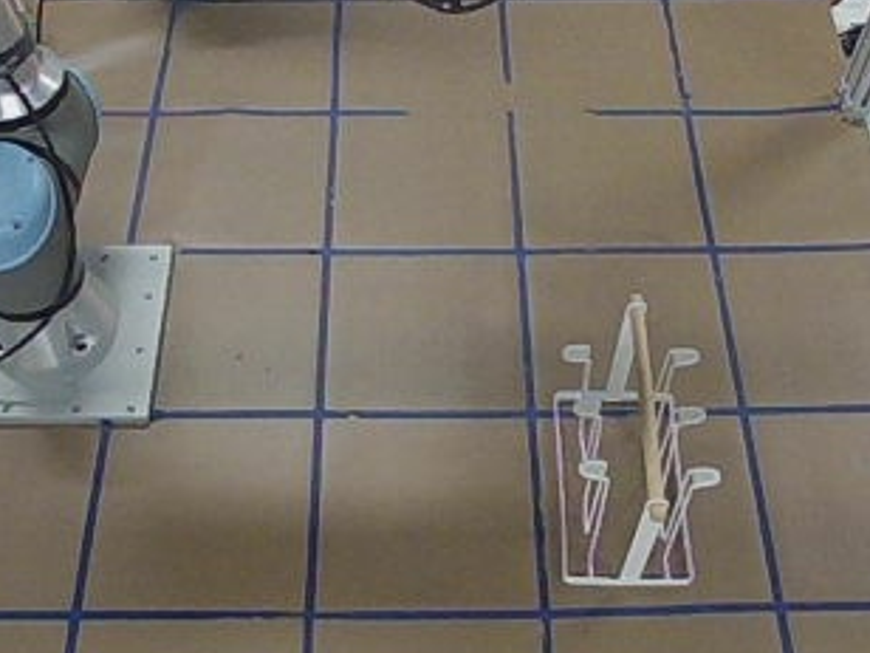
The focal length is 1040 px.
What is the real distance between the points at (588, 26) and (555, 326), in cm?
54.5
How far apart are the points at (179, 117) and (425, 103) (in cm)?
33.4
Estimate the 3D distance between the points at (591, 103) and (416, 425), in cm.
56.8
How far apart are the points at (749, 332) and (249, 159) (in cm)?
67.7
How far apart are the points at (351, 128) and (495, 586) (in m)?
0.684
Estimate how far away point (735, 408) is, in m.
1.178
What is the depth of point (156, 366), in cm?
120.4
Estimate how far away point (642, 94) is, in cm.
143.7
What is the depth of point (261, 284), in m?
1.270
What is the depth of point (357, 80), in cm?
145.0
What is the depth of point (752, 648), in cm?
103.9
